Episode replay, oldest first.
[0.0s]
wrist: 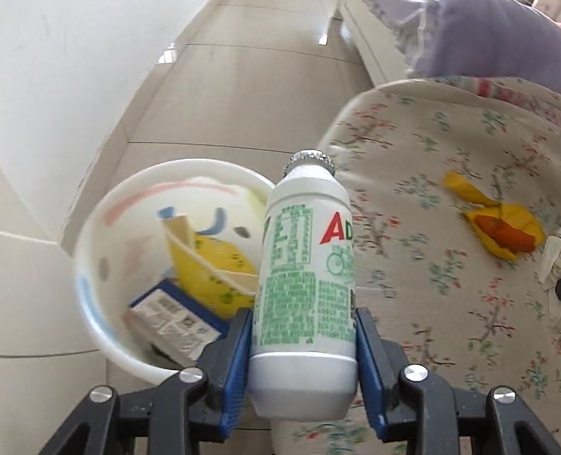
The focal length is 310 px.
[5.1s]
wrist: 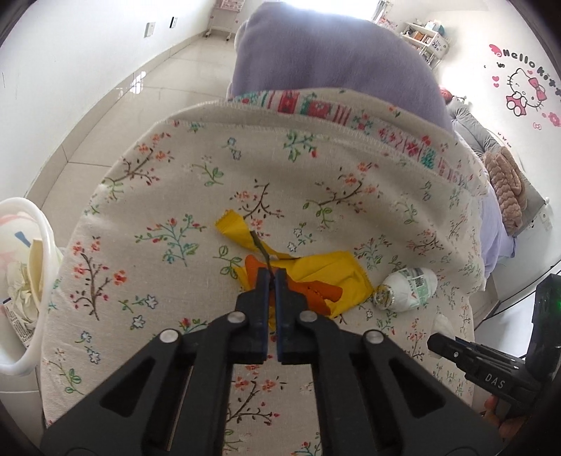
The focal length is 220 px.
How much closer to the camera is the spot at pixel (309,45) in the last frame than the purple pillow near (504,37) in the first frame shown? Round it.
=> 8 cm
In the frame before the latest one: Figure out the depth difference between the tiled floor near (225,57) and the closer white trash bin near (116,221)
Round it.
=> Around 73 cm
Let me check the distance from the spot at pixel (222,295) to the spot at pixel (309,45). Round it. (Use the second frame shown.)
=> Around 22 cm
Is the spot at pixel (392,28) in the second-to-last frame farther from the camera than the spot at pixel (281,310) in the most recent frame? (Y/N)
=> Y
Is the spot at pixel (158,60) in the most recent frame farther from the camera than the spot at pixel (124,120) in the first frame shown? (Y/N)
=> Y
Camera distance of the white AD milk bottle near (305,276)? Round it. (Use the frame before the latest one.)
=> Around 10 cm
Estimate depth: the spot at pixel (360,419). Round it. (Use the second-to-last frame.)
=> Around 16 cm
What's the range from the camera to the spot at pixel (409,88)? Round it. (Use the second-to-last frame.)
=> Around 29 cm
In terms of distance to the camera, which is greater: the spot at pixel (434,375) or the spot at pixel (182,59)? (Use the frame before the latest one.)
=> The spot at pixel (182,59)
